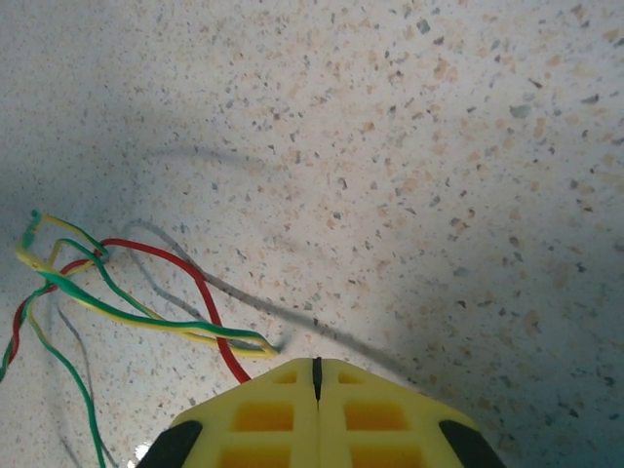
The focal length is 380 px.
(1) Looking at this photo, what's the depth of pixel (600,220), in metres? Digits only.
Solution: 0.083
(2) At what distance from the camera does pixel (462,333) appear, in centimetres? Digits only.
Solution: 9.8
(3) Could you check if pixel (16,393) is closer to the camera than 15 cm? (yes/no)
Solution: No.
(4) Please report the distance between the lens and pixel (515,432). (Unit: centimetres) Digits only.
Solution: 8.9
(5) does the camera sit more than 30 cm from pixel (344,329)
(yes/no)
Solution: No.
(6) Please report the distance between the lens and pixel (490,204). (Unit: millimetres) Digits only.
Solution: 97
